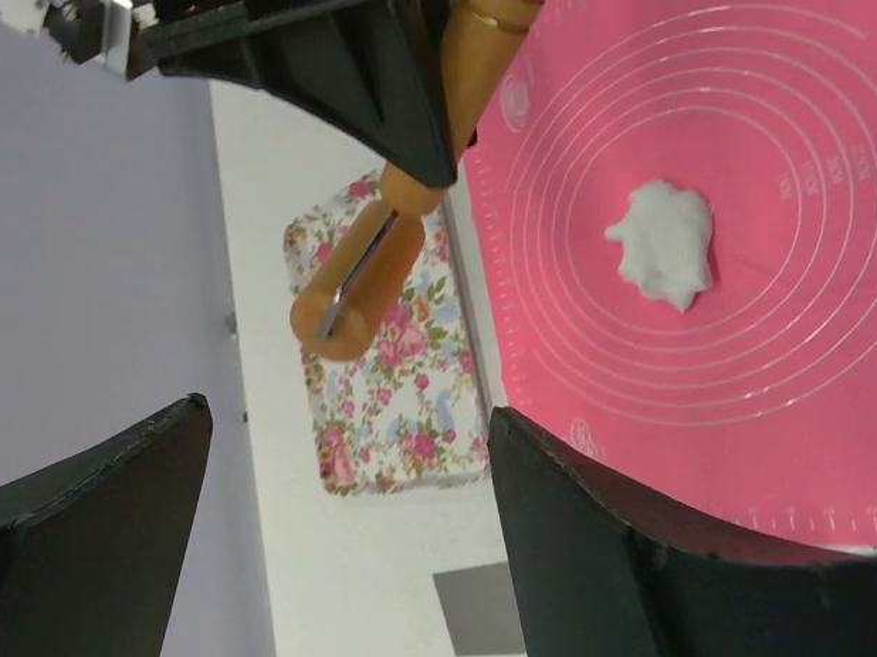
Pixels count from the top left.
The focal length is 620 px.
For the dough to get to the wooden rolling pin, it must be dragged across the image to the left.
the wooden rolling pin is the destination; in depth from the camera, the dough goes closer
